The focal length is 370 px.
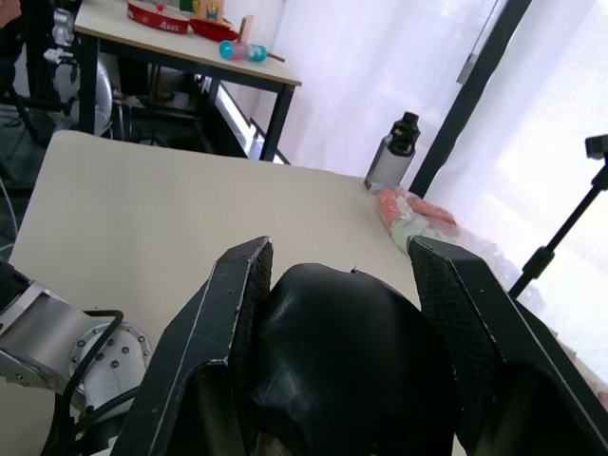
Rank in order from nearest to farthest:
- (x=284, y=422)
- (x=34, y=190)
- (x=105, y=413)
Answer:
(x=284, y=422) → (x=105, y=413) → (x=34, y=190)

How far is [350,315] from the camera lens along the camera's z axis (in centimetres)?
7.3

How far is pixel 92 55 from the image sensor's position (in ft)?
3.879

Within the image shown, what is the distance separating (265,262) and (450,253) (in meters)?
0.043

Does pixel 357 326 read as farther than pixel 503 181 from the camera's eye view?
No

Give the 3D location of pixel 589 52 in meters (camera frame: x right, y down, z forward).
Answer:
(0.576, -0.350, 0.744)

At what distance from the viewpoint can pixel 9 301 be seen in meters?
0.254

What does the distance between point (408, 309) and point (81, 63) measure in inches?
56.74

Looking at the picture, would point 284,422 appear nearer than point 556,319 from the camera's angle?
Yes

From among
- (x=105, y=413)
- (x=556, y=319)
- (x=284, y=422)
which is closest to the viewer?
(x=284, y=422)

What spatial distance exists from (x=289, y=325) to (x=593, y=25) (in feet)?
3.234

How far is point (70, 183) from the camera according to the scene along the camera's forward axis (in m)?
0.557

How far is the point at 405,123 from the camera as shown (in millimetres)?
837

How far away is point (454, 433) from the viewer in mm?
71

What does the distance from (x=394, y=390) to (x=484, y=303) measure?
2.2 centimetres

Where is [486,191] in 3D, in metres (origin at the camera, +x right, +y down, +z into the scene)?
(0.448, -0.083, 0.911)

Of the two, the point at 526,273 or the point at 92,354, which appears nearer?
the point at 92,354

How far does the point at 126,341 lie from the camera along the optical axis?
0.279 metres

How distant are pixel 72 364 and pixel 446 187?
0.957 m

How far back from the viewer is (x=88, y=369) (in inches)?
10.15

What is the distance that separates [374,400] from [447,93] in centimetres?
111.6

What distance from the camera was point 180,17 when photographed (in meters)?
1.548

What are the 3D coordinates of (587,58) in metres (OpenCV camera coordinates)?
(0.574, -0.339, 0.747)
